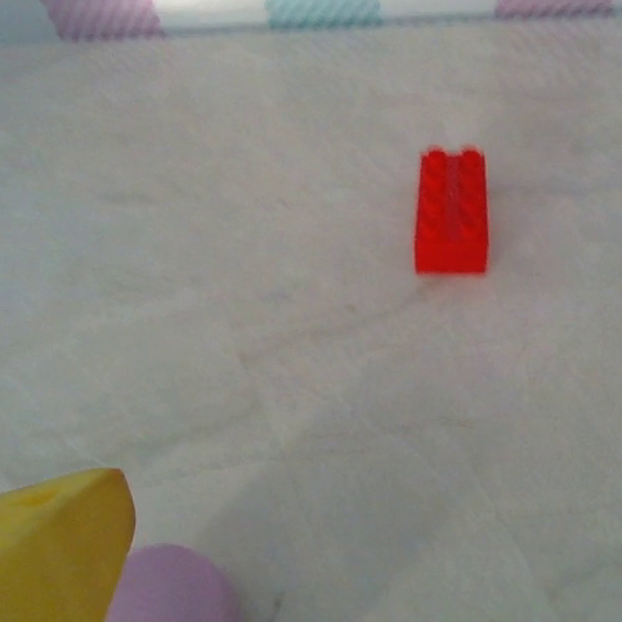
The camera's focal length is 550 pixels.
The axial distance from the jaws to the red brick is 162mm.
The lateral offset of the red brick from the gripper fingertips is 25mm to the right.
